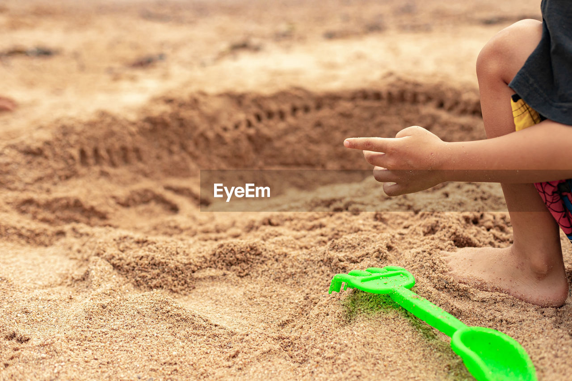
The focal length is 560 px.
Depth estimate for the green shovel scoop, please. Use inches.
about 24.7 in
